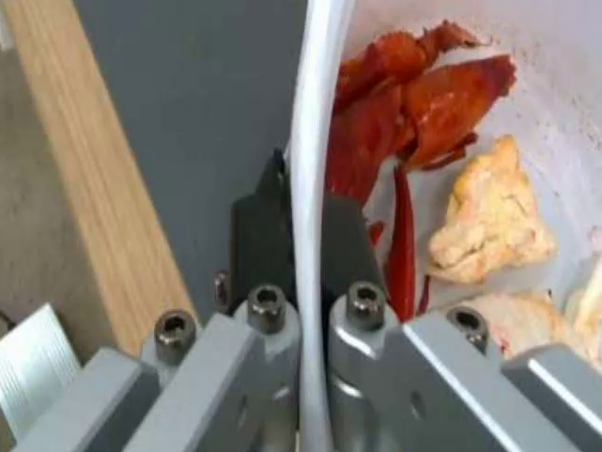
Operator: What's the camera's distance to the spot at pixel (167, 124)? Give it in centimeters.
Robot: ~24.4 cm
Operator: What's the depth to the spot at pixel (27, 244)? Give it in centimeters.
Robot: ~88.6 cm
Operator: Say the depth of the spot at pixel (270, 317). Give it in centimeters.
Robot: ~9.5 cm
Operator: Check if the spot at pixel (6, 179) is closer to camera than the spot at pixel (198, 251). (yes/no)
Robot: no
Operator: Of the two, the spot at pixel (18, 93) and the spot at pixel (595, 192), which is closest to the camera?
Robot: the spot at pixel (595, 192)
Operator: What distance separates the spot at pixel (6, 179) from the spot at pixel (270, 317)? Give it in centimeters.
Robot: ~102.5 cm
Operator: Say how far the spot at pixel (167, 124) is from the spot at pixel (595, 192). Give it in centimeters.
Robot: ~21.0 cm
